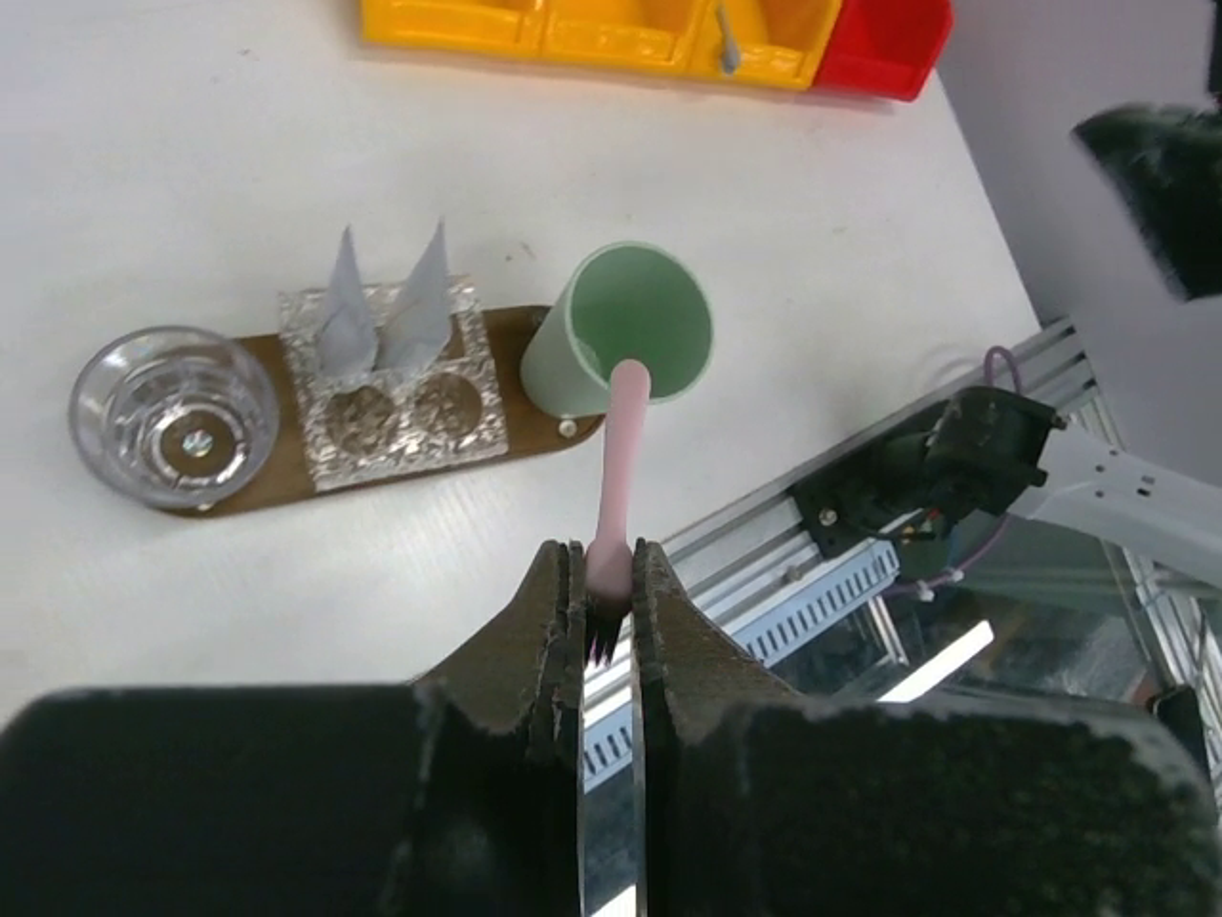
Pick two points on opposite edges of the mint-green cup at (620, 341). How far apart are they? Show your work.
Real size ≈ 8.5 cm
Edge pixels: (558, 302), (690, 386)
Apparent size = √((690 − 558)² + (386 − 302)²) = 156 px
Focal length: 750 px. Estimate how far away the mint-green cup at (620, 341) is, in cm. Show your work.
Distance = focal length × real size ÷ apparent size = 750 × 8.5 ÷ 156 = 40.9 cm
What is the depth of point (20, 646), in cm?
39.7
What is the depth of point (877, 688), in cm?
62.4
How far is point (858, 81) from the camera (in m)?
0.637
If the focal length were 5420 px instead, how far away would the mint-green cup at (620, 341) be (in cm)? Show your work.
Distance = focal length × real size ÷ apparent size = 5420 × 8.5 ÷ 156 = 295.3 cm
